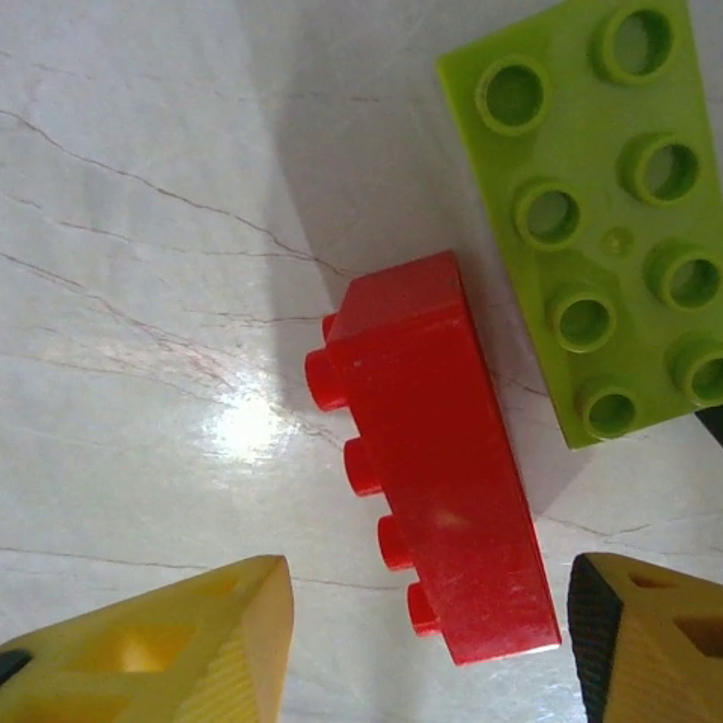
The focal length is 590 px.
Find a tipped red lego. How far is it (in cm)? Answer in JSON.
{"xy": [437, 497], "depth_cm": 9.0}
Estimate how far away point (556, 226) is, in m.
0.083
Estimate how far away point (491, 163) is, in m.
0.079
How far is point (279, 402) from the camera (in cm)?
11.7
